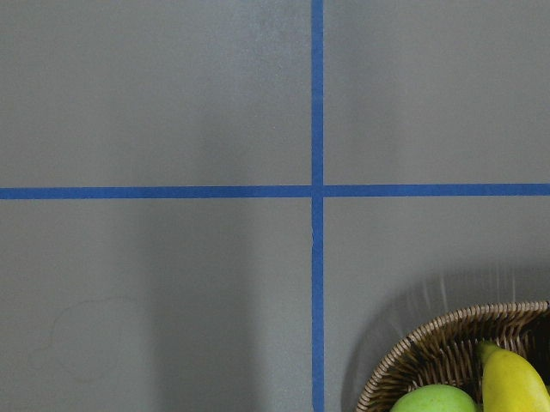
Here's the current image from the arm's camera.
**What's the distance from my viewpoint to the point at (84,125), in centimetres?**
Roughly 34.1 cm from the viewpoint.

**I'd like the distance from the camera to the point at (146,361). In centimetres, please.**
About 33.6 cm from the camera.

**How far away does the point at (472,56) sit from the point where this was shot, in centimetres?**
It's about 33.1 cm away.

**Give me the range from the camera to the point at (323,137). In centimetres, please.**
33.4 cm, roughly.

